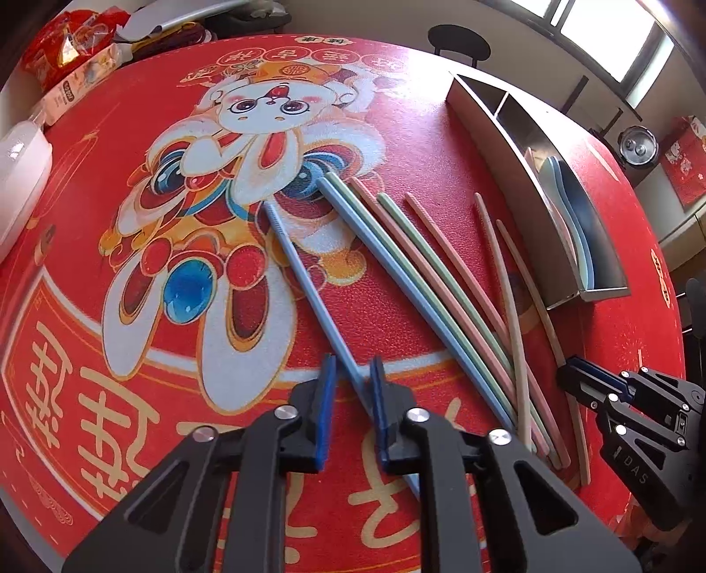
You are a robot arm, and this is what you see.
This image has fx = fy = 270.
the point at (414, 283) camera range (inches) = 5.8
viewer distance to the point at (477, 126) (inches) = 8.2
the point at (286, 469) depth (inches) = 2.6
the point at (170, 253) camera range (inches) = 5.5
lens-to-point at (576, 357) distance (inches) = 5.3
